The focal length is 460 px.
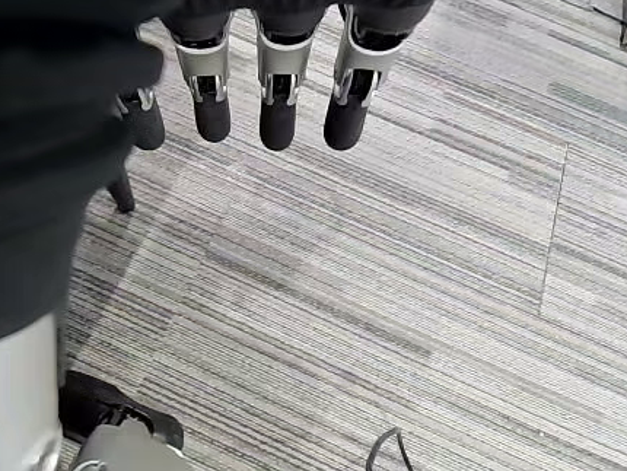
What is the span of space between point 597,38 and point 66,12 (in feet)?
3.401

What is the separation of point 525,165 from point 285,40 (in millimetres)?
686

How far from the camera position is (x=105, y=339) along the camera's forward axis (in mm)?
544

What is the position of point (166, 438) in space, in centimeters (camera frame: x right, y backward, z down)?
(-15.9, -49.4, 22.1)

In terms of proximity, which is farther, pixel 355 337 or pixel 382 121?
pixel 382 121

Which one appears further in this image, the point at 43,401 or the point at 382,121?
the point at 382,121

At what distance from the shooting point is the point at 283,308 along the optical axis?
60.5 centimetres

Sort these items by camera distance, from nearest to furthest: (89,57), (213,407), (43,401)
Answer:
(89,57)
(43,401)
(213,407)

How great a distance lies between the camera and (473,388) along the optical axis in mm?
627

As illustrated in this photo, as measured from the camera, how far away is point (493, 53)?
0.830 m

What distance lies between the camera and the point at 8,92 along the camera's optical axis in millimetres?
59

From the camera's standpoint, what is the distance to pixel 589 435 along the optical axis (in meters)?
0.641

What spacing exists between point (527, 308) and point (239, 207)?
414 millimetres

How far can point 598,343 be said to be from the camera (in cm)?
68.8

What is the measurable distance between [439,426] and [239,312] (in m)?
0.278

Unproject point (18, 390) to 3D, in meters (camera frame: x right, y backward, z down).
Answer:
(-0.062, -0.091, 0.033)

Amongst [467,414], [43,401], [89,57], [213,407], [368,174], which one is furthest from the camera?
[368,174]

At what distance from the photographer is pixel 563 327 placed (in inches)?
26.95

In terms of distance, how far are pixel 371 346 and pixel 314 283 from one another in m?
0.106

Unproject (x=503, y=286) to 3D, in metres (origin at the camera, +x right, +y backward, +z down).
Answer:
(0.258, -0.686, 0.069)

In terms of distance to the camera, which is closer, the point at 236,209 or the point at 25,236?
the point at 25,236

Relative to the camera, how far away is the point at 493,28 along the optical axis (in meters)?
0.849

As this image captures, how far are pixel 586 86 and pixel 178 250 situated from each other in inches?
28.97
